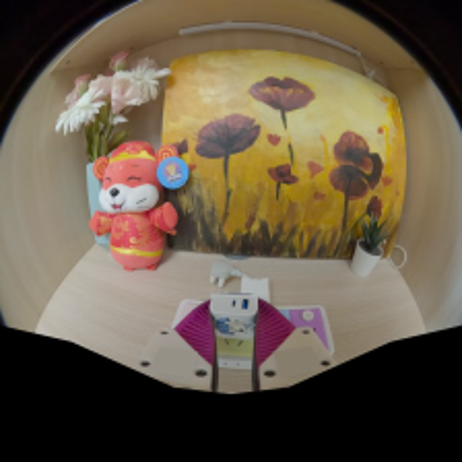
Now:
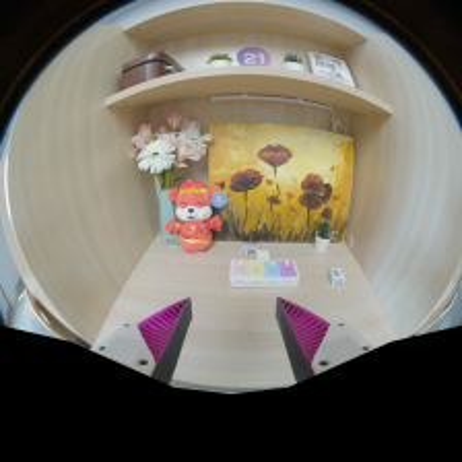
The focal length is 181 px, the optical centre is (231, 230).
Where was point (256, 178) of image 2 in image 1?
[248, 131]
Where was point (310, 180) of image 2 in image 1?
[349, 143]
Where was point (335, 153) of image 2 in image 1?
[380, 108]
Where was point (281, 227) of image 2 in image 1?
[296, 231]
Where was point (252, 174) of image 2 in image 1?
[239, 123]
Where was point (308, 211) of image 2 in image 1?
[346, 201]
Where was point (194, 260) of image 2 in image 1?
[130, 286]
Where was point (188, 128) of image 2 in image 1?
[138, 68]
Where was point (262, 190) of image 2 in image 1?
[261, 155]
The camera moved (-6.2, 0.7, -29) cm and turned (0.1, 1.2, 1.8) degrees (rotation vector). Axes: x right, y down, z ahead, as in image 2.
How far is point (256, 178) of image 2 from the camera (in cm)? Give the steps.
Same point in image 1: (248, 131)
Lens distortion: too large to triangulate
Depth ≈ 54.0 cm
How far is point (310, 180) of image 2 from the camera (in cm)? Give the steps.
Same point in image 1: (349, 143)
Lens distortion: too large to triangulate
Depth ≈ 52.2 cm
